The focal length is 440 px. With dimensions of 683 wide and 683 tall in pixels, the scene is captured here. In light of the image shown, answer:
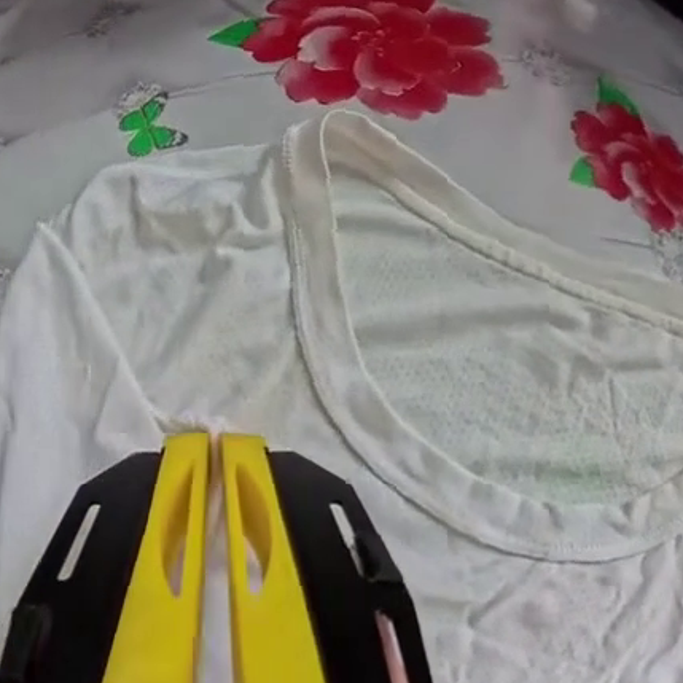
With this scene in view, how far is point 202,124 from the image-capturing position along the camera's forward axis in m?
0.22

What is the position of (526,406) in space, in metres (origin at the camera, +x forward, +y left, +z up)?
(0.169, -0.072, -0.021)

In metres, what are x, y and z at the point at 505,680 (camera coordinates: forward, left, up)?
(0.136, -0.073, -0.119)

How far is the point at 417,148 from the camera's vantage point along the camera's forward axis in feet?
0.69

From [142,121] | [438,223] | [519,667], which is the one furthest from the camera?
[142,121]

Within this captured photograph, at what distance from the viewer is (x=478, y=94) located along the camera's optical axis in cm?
22.1

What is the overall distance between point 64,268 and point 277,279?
9.6 cm

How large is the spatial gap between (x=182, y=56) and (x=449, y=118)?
0.529 ft

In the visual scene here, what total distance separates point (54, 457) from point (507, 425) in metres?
0.18

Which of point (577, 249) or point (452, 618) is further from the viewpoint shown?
point (577, 249)

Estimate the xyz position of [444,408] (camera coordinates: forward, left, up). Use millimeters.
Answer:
(168, -39, -23)

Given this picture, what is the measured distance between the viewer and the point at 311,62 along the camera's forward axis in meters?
0.23

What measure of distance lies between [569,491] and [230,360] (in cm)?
14.1

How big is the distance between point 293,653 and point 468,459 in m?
0.12

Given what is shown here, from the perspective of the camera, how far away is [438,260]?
0.19 m

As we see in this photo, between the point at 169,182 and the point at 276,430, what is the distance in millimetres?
125

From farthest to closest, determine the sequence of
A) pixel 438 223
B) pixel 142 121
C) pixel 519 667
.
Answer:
1. pixel 142 121
2. pixel 438 223
3. pixel 519 667

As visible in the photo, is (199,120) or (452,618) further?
(199,120)

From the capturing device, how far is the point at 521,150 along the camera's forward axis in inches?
8.22

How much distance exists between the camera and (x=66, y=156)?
226mm

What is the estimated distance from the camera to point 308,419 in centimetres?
16.6

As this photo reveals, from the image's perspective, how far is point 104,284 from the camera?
0.582 feet

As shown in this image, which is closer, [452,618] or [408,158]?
[452,618]
